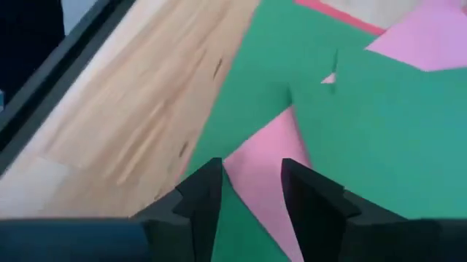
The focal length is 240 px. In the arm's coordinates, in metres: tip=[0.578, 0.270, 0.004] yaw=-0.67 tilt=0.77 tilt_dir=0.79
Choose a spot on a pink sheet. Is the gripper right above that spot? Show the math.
Pink sheet: pixel (266, 181)
Spot straight below the gripper: (252, 175)
Offset right in the image ≈ 0.007 m
Offset up in the image ≈ -0.002 m
Image right, in the arm's axes = (cos(yaw), sin(yaw)) = (cos(-0.67), sin(-0.67)) = (0.784, -0.621)
Image up, in the arm's axes = (-sin(yaw), cos(yaw)) = (0.621, 0.784)
Move = offset right · image right + offset up · image up = 0.007 · (0.784, -0.621) + (-0.002) · (0.621, 0.784) = (0.004, -0.006) m
Goal = tip + move = (0.578, 0.270) + (0.004, -0.006) = (0.582, 0.264) m
Distance to move = √(0.004² + (-0.006)²) = 0.007 m
Lined up (within 0.02 m)? 0.007 < 0.02, so yes
